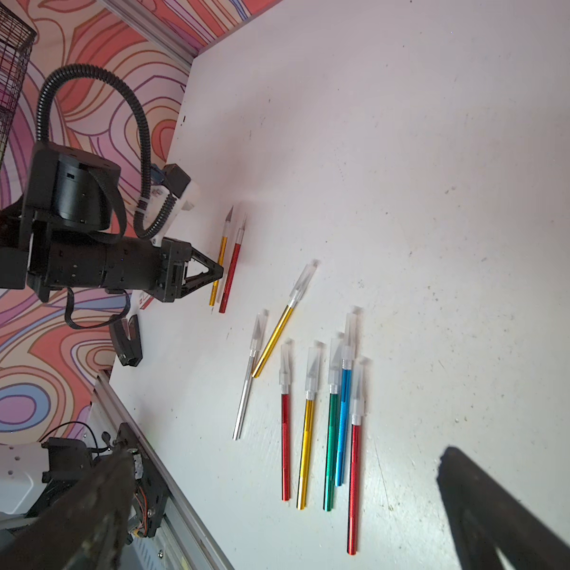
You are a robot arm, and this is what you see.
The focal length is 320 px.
(1) How far do the fingertips need to slide left or right to match up with the translucent cap @ (x=286, y=364)?
Solution: 0.005 m left
(2) From the tips of the fingers, how far forward along the approach axis is the translucent cap @ (x=286, y=364)?
Solution: roughly 0.217 m
